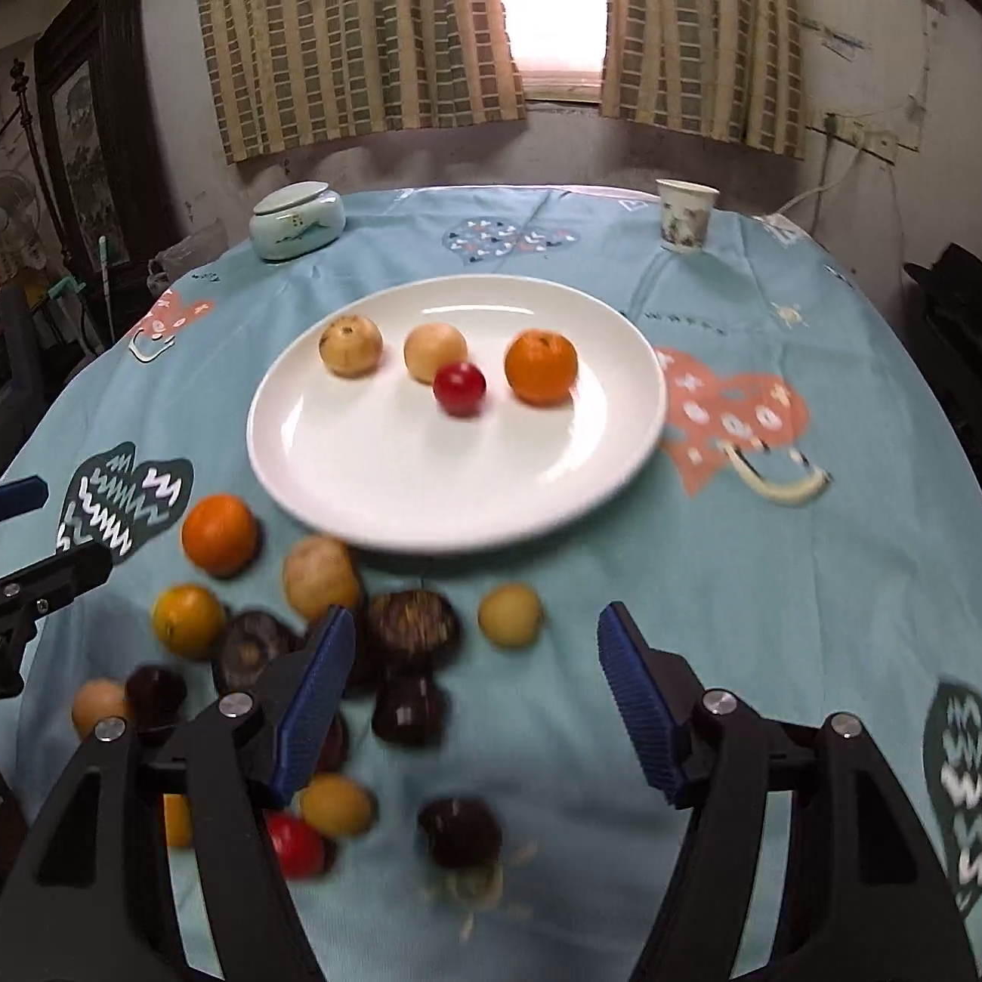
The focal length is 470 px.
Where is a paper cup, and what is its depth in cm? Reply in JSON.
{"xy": [688, 206], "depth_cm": 40.5}
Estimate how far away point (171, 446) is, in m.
0.30
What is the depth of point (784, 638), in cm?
17.8
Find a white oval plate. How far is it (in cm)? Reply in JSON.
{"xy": [365, 458], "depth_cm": 27.0}
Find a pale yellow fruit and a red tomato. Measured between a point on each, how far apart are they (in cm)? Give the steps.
Pale yellow fruit: pixel (432, 346), depth: about 29.2 cm
Red tomato: pixel (457, 383), depth: about 26.7 cm
Gap in the image plane: about 3.6 cm
Depth gap = 29.2 - 26.7 = 2.5 cm
Straight-line distance = sqrt(gap in the image plane^2 + depth gap^2) = sqrt(3.6^2 + 2.5^2) = 4.4 cm
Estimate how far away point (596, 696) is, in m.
0.18
